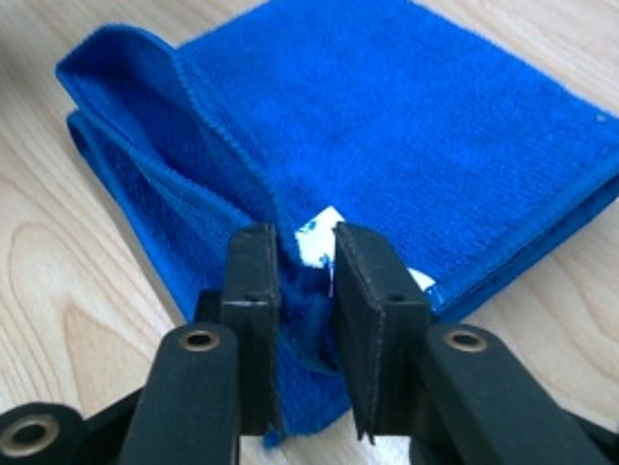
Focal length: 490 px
The white tag at [318, 235] is at a depth of 13.0 centimeters.
Out of the point at [153, 244] and the point at [521, 27], the one further from the camera is the point at [521, 27].
Seen from the camera, the point at [481, 141] lies at a depth of 15.2 centimeters.
The distance between the lens and the point at [179, 157] is 15.4 centimeters.
From where the picture was taken, the point at [436, 235] is about 12.9 centimeters away.
